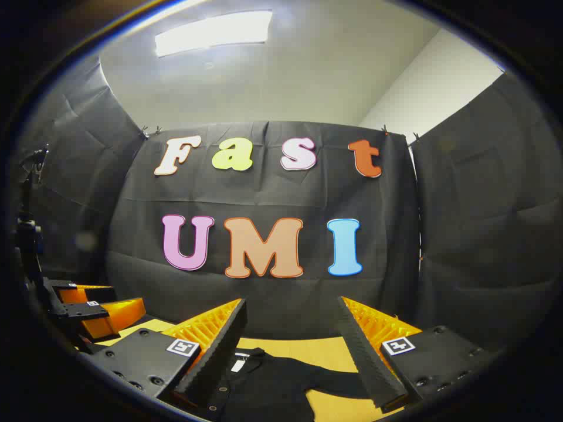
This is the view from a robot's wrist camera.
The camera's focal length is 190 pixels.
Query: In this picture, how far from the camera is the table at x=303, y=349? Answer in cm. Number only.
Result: 58.9
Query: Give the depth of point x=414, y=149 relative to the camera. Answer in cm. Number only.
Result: 106.3
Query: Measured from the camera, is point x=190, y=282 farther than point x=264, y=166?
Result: no
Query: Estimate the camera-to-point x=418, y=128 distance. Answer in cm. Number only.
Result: 118.6
